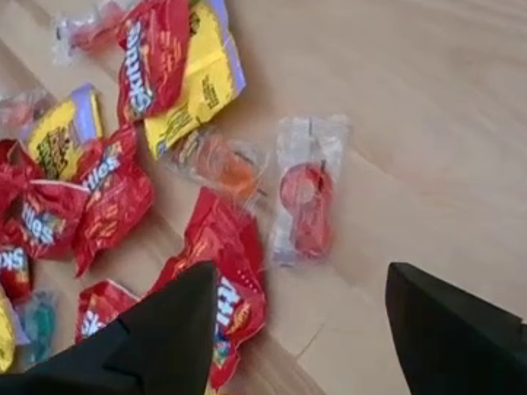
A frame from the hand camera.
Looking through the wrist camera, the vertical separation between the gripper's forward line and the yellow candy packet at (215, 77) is 1 in up.
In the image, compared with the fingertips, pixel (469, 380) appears lower.
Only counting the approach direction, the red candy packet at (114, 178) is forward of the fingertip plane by 7 in.
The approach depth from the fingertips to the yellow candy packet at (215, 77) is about 7 in.
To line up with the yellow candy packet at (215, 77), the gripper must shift left.
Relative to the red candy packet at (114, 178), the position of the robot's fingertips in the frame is lower.
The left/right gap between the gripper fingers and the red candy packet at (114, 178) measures 4 in to the left.
